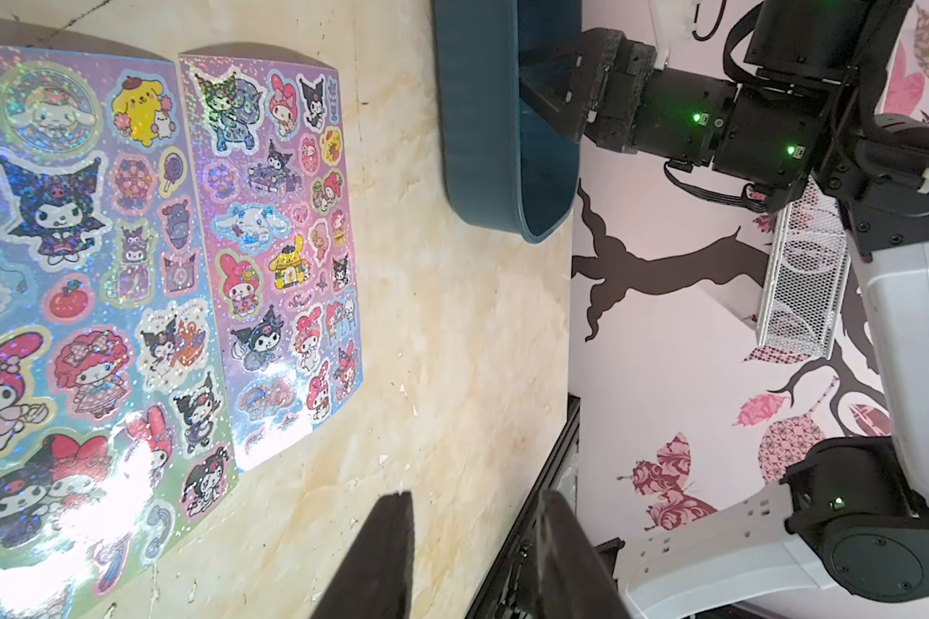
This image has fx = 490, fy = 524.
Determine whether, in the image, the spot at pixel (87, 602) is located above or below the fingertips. below
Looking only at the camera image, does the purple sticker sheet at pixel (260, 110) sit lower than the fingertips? no
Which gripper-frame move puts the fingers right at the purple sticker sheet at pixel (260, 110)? 0.086 m to the left / 0.044 m up / 0.145 m forward
